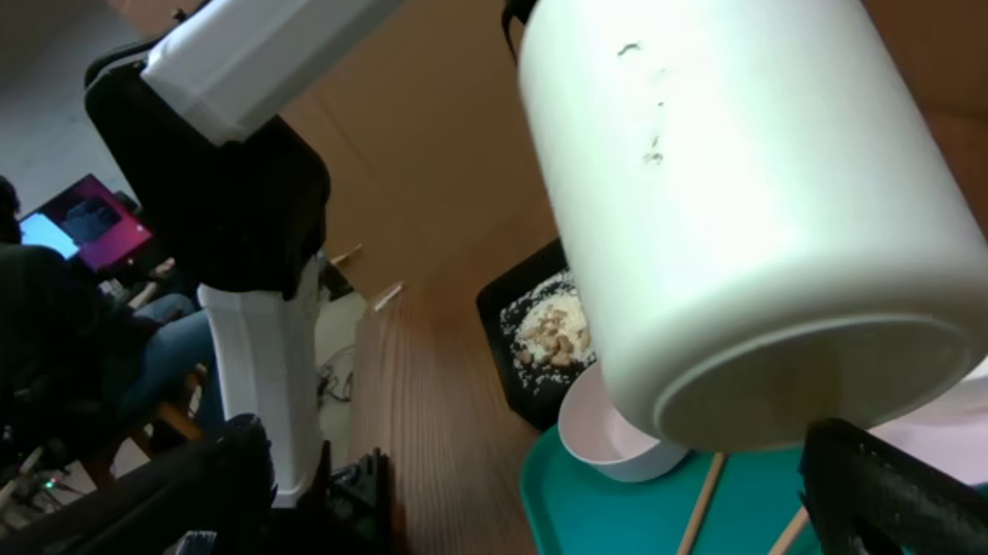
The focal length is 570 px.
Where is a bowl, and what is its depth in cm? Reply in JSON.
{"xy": [583, 434], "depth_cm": 48.3}
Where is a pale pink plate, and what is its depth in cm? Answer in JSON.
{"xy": [981, 444], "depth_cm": 34.4}
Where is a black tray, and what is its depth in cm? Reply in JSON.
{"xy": [536, 406], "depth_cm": 58.3}
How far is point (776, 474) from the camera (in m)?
0.398
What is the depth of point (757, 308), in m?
0.082
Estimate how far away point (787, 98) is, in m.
0.086
